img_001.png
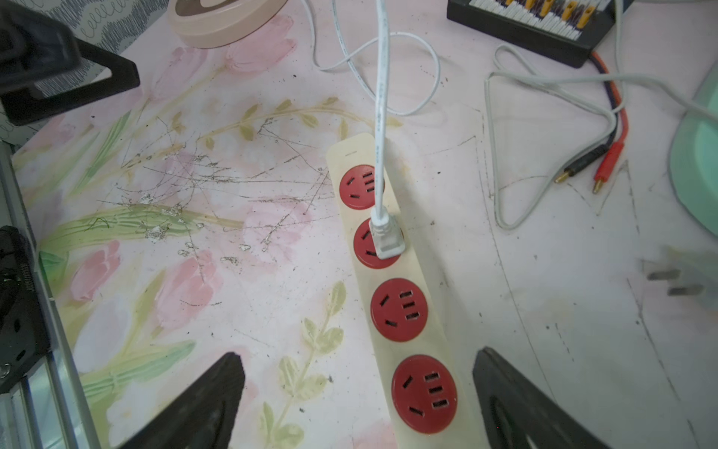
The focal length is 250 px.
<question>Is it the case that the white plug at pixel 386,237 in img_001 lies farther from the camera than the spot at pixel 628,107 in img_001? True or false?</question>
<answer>false</answer>
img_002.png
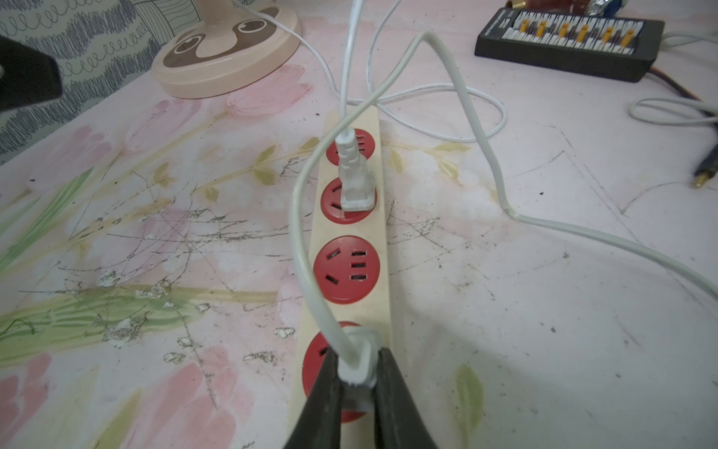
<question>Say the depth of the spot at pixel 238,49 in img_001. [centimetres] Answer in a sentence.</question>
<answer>Along the camera's viewing axis, the spot at pixel 238,49 in img_001 is 35.3 centimeters out.</answer>
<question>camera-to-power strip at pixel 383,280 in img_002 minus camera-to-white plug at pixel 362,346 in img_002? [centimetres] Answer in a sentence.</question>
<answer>Relative to the camera, the power strip at pixel 383,280 in img_002 is deeper than the white plug at pixel 362,346 in img_002 by 5.1 centimeters.</answer>
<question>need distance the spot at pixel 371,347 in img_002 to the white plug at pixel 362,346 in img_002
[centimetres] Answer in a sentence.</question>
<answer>The vector from the spot at pixel 371,347 in img_002 to the white plug at pixel 362,346 in img_002 has a length of 0.3 centimeters.</answer>
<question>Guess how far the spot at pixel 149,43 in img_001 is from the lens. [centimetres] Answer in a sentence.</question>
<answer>The distance from the camera to the spot at pixel 149,43 in img_001 comes out to 41.8 centimeters.</answer>
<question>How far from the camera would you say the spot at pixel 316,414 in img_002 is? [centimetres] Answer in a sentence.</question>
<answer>The estimated depth of the spot at pixel 316,414 in img_002 from the camera is 6.5 centimeters.</answer>
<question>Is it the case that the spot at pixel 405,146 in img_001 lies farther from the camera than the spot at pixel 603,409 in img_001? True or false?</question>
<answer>true</answer>
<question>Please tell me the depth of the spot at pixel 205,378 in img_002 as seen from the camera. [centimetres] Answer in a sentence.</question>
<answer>The depth of the spot at pixel 205,378 in img_002 is 14.7 centimeters.</answer>
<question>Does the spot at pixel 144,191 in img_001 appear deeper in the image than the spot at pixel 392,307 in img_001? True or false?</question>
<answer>true</answer>
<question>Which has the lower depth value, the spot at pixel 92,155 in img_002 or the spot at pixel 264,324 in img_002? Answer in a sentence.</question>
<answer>Comparing the spot at pixel 92,155 in img_002 with the spot at pixel 264,324 in img_002, the nearer to the camera is the spot at pixel 264,324 in img_002.</answer>
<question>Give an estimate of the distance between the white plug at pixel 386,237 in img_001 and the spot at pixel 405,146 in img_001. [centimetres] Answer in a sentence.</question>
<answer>The straight-line distance between the white plug at pixel 386,237 in img_001 and the spot at pixel 405,146 in img_001 is 11.3 centimeters.</answer>
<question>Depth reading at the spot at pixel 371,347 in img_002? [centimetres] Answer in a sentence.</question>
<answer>The depth at the spot at pixel 371,347 in img_002 is 8.0 centimeters.</answer>
